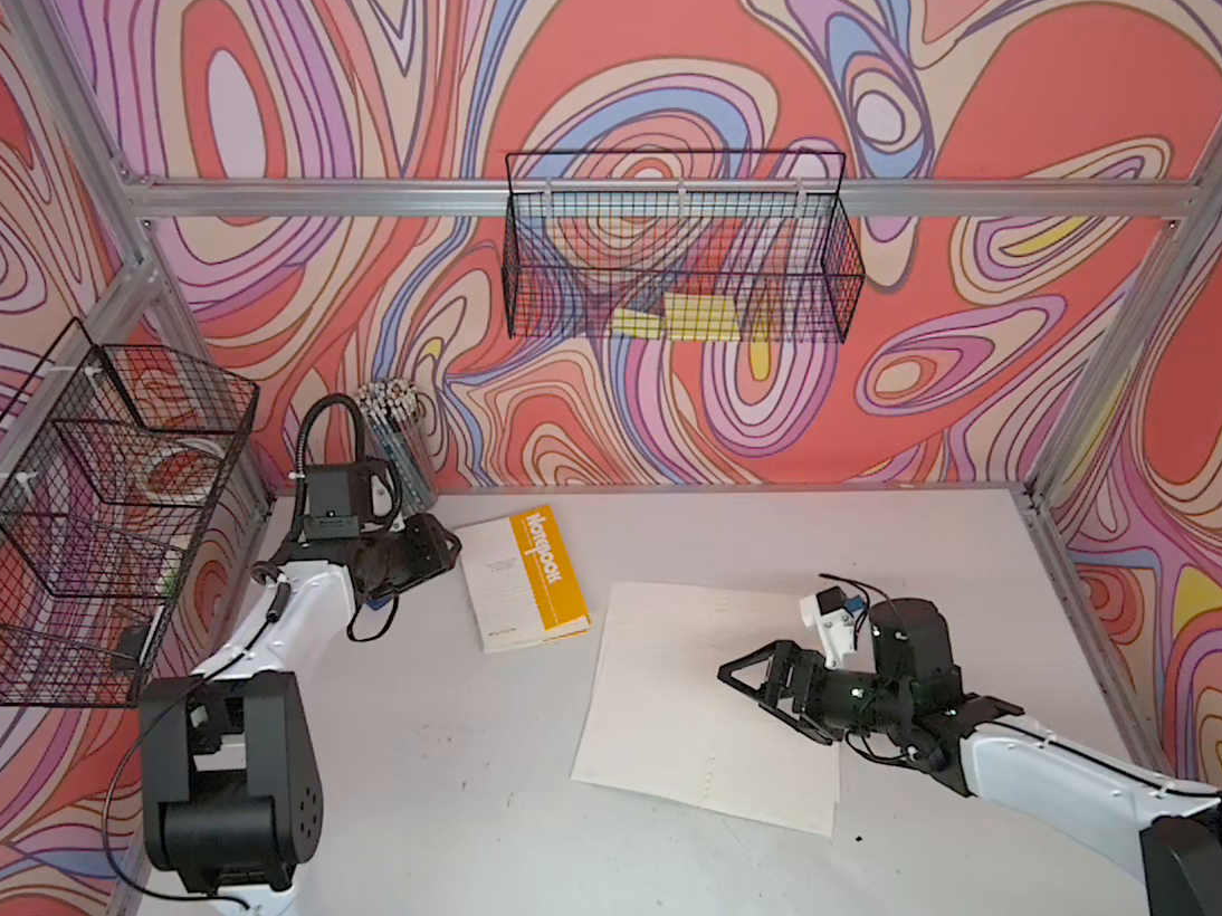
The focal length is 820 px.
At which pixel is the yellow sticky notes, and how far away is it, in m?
(678, 317), 0.837 m
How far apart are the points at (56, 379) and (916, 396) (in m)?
1.03
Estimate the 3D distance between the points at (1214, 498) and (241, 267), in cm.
115.0
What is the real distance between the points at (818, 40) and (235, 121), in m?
0.61
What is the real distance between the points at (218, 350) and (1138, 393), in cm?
118.3
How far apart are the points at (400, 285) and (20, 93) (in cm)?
39.3
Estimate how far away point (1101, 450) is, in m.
1.13
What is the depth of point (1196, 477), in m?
0.94
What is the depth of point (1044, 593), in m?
1.12
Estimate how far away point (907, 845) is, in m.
0.89
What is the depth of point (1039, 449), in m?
1.22
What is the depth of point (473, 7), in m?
0.80
